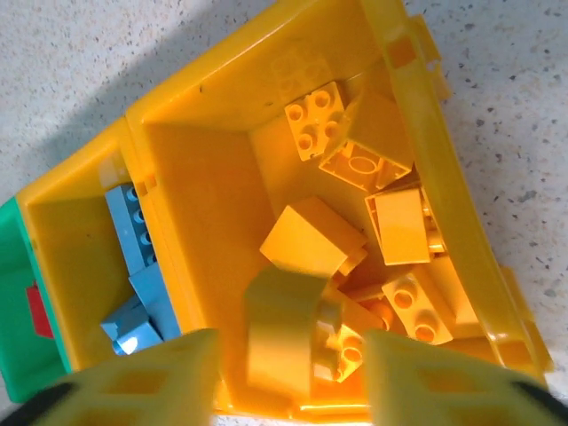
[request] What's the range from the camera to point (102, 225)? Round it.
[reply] Around 10 in.
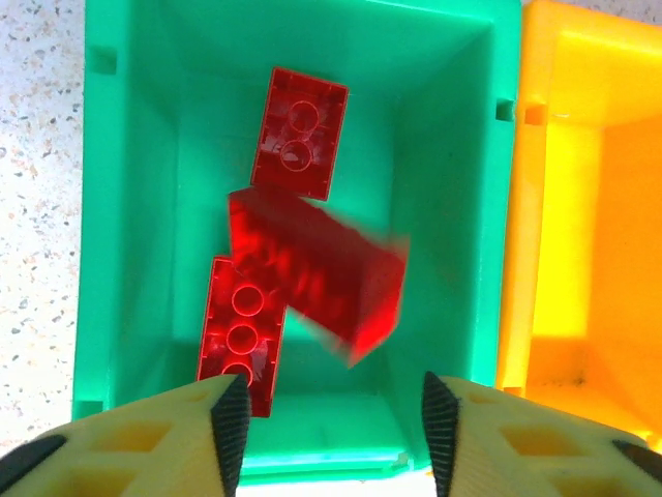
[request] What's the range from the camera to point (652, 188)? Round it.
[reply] Around 7 in.
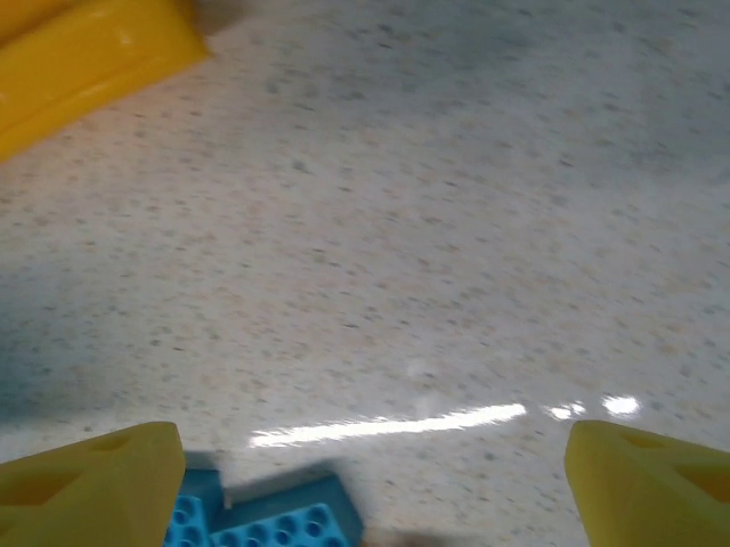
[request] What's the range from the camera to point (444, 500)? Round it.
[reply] Around 8 in.
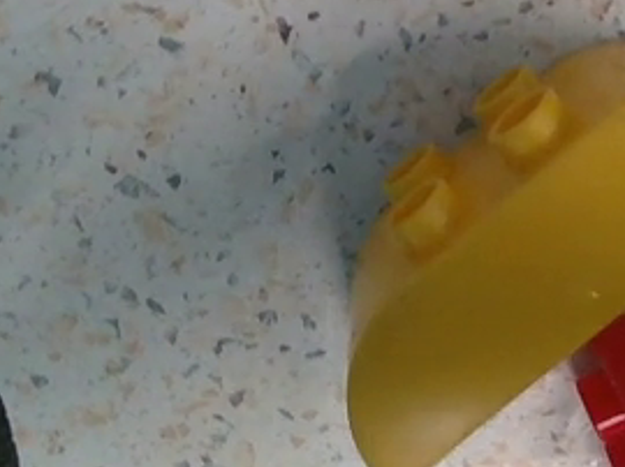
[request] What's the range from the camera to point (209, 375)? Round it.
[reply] Around 5 in.
